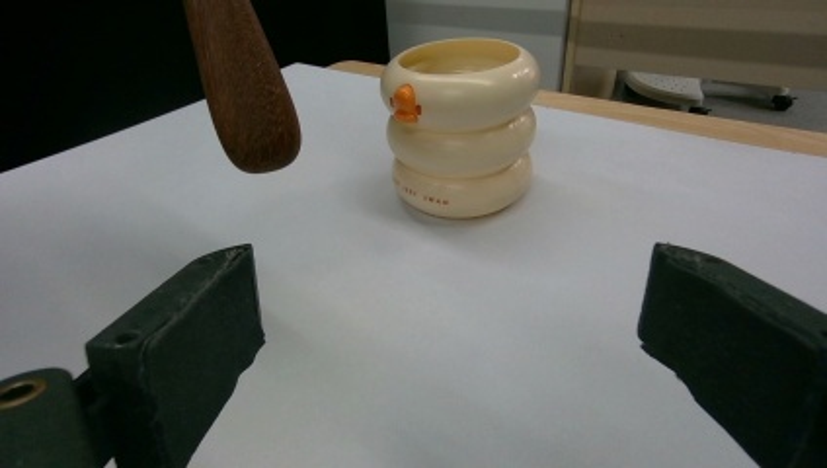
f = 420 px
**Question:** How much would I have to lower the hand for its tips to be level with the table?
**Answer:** 103 mm.

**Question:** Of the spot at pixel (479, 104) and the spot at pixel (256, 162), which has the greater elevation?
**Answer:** The spot at pixel (256, 162).

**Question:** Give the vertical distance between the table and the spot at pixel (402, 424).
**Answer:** 0 mm.

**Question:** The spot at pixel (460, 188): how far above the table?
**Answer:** 29 mm.

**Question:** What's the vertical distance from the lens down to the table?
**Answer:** 180 mm.

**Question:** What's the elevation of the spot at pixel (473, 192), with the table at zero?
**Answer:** 26 mm.

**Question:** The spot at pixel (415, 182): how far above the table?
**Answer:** 29 mm.

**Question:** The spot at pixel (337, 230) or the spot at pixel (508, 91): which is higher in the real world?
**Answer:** The spot at pixel (508, 91).

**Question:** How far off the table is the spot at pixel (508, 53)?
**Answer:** 97 mm.

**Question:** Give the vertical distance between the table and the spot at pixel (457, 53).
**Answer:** 93 mm.

